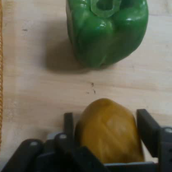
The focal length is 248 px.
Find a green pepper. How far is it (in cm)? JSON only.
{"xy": [107, 23], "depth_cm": 20.5}
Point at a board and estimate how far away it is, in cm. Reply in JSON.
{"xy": [36, 91], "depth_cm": 25.5}
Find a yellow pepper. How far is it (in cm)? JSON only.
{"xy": [109, 132], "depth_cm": 15.6}
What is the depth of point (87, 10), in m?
0.213
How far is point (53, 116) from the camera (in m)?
0.246
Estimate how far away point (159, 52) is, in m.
0.279
